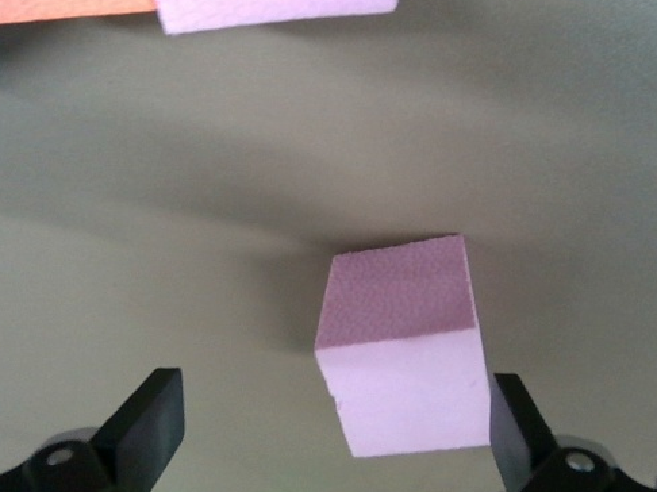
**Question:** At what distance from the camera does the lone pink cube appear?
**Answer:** 18.8 centimetres

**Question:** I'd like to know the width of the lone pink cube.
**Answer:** 5.9 centimetres

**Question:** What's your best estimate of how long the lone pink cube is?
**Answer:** 8.4 centimetres

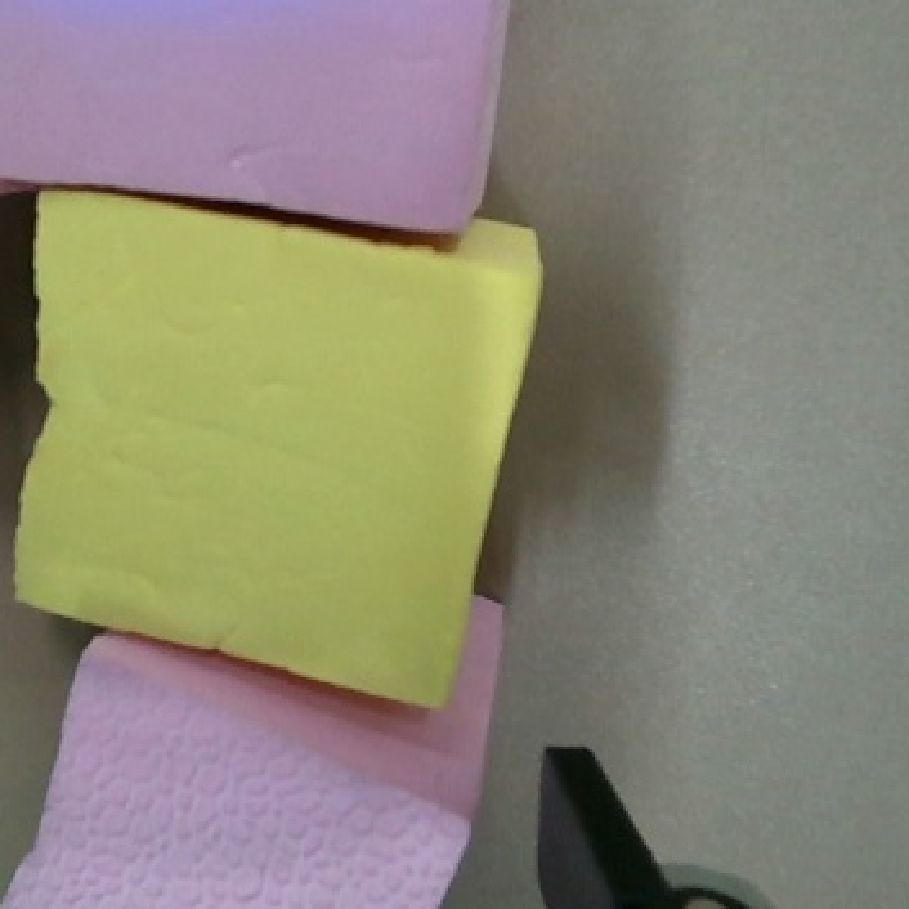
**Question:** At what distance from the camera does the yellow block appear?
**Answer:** 12.5 centimetres

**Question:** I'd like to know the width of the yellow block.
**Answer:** 5.9 centimetres

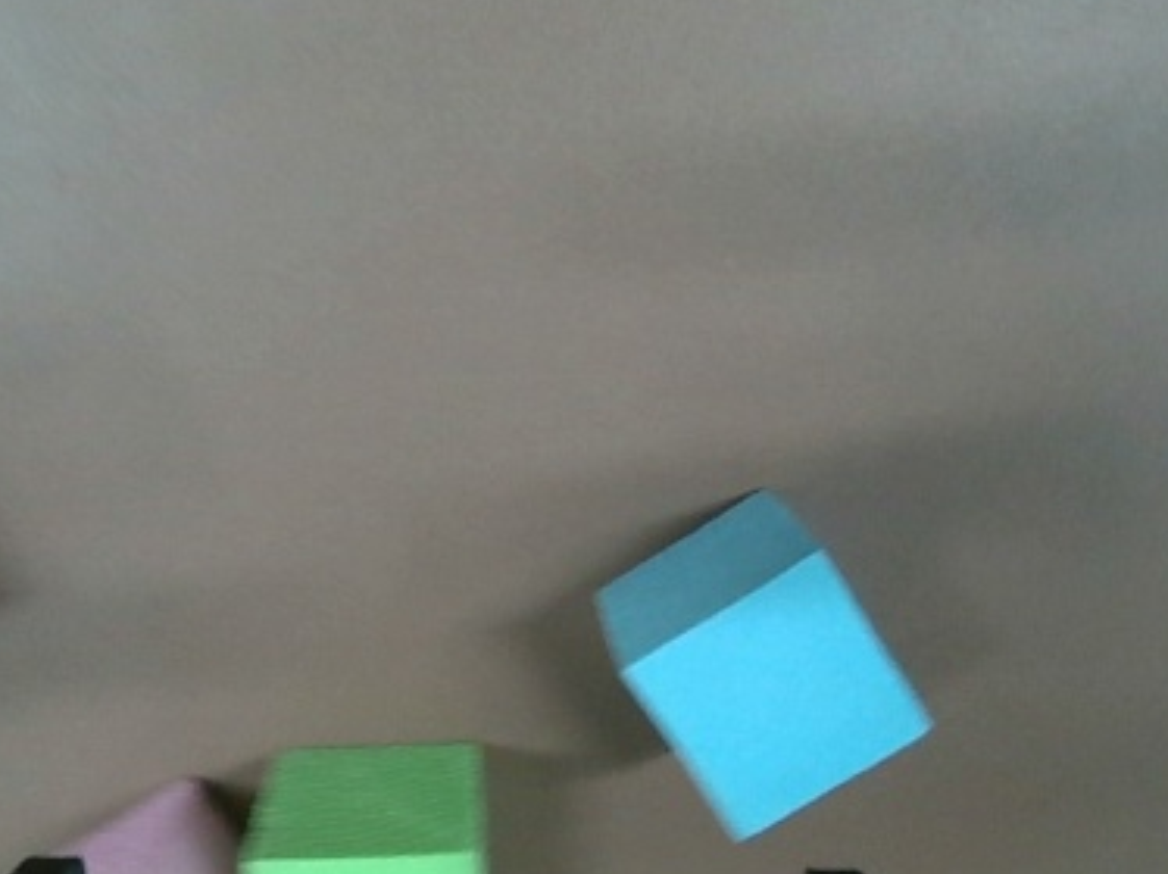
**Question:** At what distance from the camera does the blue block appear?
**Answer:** 31.2 centimetres

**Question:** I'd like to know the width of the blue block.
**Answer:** 6.1 centimetres

